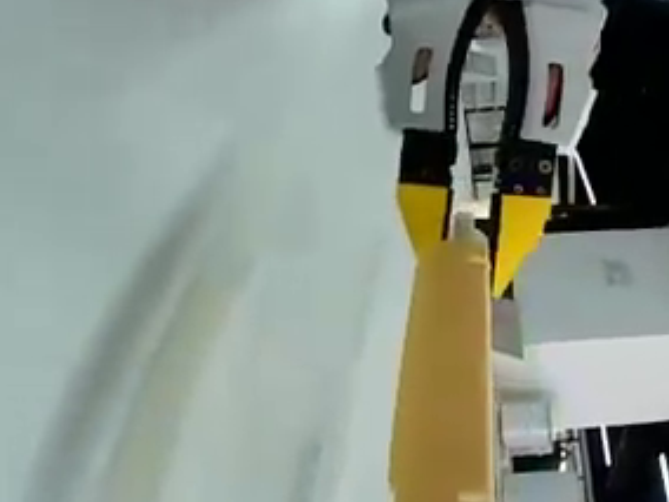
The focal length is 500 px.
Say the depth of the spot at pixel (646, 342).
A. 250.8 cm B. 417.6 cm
A
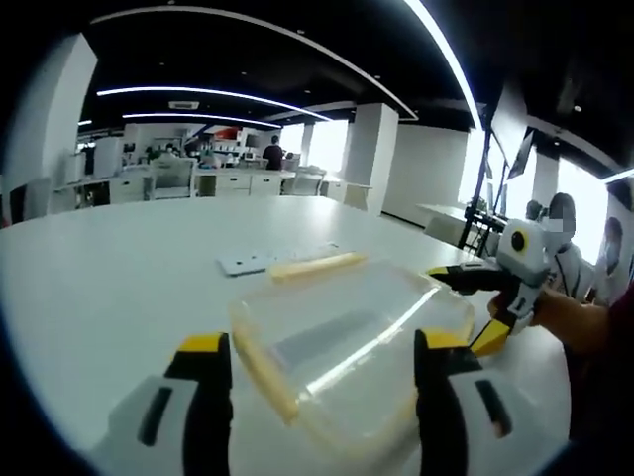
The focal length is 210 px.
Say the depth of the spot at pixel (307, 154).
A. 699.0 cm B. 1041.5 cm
A
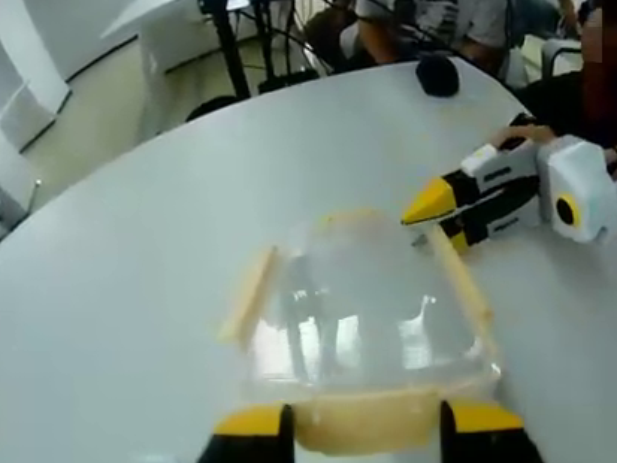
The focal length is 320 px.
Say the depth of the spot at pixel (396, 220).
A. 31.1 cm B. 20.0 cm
A
